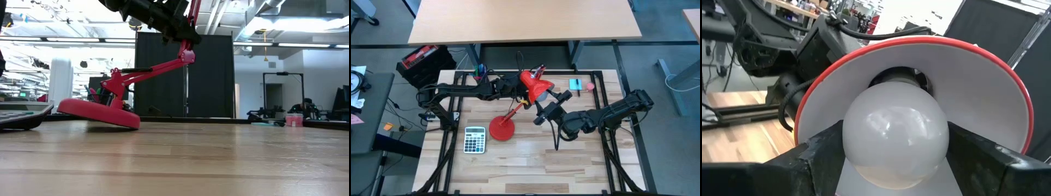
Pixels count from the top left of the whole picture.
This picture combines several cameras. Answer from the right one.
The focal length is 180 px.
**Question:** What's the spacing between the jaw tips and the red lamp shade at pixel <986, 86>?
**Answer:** 59 mm.

